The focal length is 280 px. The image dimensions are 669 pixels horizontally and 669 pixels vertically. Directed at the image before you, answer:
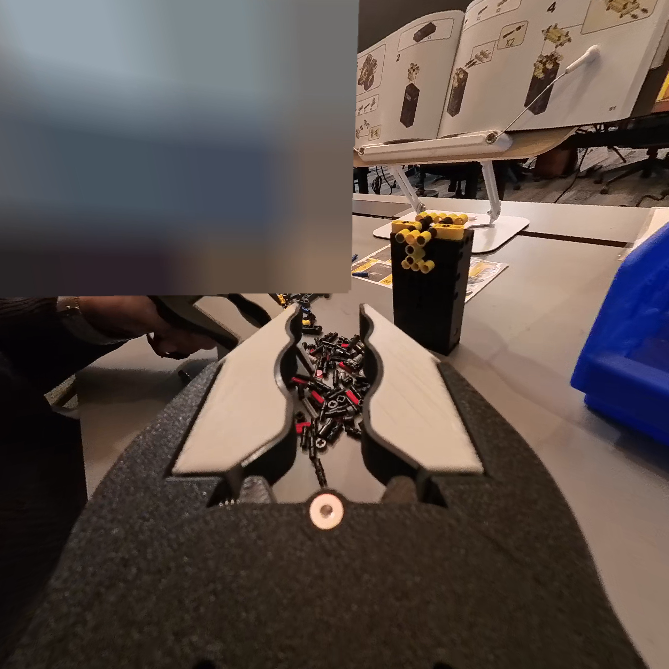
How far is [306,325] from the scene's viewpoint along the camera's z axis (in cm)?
31.1

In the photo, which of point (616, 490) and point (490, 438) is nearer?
point (490, 438)

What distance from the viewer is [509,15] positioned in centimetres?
28.6

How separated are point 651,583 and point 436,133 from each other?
441 mm

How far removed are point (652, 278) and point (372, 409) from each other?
0.690 feet

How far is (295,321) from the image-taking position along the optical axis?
0.402ft

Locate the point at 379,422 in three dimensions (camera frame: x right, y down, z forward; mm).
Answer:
(12, 23, 74)

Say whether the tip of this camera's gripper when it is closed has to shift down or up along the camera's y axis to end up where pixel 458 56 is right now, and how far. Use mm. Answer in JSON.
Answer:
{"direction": "up", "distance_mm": 310}

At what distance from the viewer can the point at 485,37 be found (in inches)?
11.89

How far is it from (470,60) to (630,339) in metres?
0.337

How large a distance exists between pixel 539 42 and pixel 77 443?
1.878ft

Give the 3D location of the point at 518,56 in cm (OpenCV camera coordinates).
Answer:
(18.9, -28.4, 28.8)

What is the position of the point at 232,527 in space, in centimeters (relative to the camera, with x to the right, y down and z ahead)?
(-1.8, 3.4, 5.0)

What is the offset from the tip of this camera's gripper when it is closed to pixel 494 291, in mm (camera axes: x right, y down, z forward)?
(182, -34, 167)

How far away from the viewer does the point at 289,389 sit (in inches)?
9.72

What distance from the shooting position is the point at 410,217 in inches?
22.52

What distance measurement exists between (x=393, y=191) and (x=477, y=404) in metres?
4.444

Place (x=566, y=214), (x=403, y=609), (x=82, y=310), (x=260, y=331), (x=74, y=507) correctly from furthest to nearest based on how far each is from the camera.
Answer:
1. (x=566, y=214)
2. (x=82, y=310)
3. (x=74, y=507)
4. (x=260, y=331)
5. (x=403, y=609)

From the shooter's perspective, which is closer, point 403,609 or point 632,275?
point 403,609

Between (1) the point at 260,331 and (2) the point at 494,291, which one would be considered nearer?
(1) the point at 260,331

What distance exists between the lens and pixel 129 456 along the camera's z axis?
0.066 m

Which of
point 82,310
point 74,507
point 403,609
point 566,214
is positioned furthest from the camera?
point 566,214

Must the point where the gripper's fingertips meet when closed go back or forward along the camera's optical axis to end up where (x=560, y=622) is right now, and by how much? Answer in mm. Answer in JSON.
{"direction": "back", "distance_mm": 113}

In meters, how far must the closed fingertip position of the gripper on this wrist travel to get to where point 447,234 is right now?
0.102

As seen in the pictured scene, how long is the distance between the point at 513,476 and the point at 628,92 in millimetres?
376

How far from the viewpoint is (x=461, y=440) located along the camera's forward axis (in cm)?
6.9

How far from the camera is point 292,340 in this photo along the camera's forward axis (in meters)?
0.105
